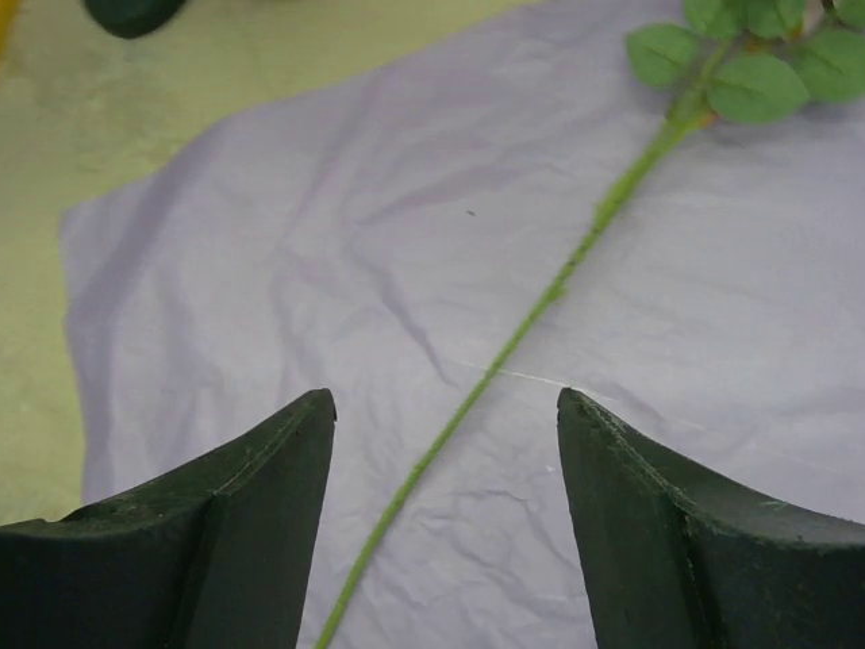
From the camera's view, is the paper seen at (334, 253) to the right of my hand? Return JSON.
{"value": false}
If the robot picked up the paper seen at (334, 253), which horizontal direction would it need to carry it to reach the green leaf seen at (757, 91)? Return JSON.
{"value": "right"}
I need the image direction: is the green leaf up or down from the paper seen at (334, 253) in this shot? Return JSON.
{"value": "up"}
